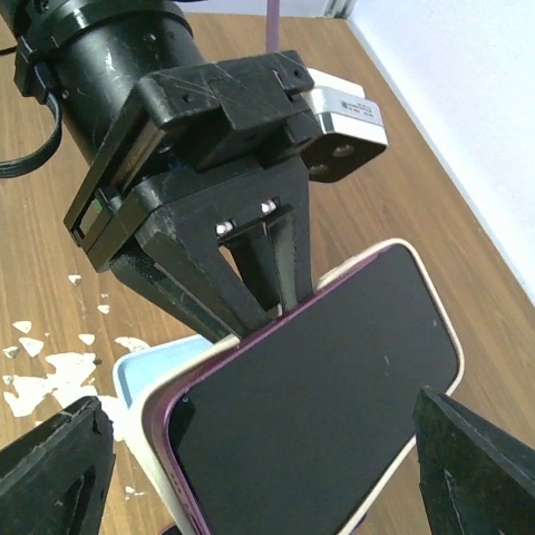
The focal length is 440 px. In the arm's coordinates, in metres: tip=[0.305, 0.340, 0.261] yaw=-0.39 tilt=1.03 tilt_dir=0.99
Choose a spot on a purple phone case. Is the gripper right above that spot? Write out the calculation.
Purple phone case: at (168, 398)
Where the gripper would land: (226, 444)
Gap right in the picture ≈ -0.018 m
Gap up in the picture ≈ 0.011 m
Picture right, in the arm's axes = (cos(yaw), sin(yaw)) = (cos(-0.39), sin(-0.39)) = (0.925, -0.380)
Picture up, in the arm's axes = (-sin(yaw), cos(yaw)) = (0.380, 0.925)
Move = gap right × picture right + gap up × picture up = -0.018 × (0.925, -0.380) + 0.011 × (0.380, 0.925) = (-0.012, 0.017) m
Target = tip + move = (0.305, 0.340) + (-0.012, 0.017) = (0.293, 0.357) m
Distance to move = √((-0.012)² + 0.017²) = 0.021 m
Lined up (within 0.02 m)? 0.021 ≥ 0.02, so no
